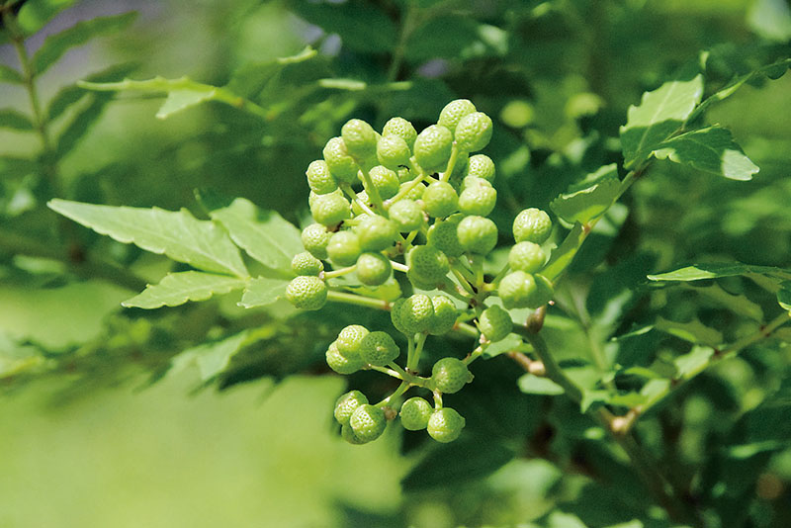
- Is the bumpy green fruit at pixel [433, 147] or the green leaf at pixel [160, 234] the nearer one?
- The bumpy green fruit.
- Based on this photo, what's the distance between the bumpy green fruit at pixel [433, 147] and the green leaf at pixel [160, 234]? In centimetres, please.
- 4.2 cm.
